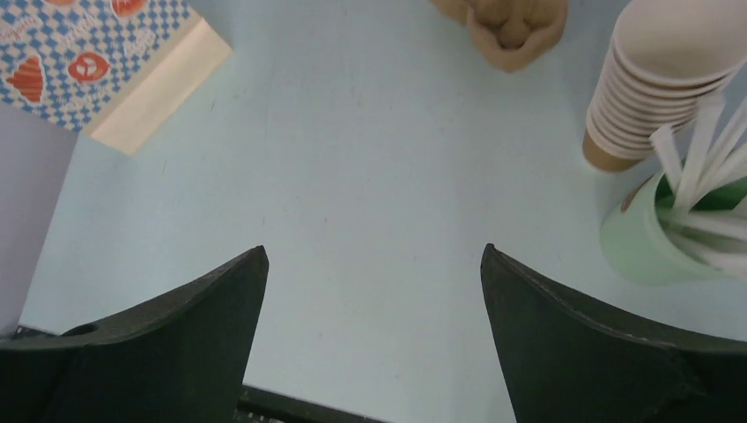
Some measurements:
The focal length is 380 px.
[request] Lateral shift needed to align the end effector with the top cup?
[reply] 225mm to the right
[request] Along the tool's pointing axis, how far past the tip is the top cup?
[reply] 194mm
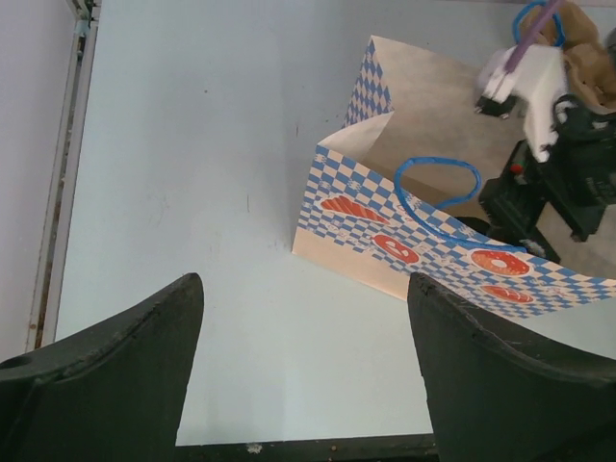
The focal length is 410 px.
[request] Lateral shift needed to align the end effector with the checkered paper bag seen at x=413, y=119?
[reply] 115mm to the right
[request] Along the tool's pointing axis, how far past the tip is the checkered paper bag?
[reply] 296mm
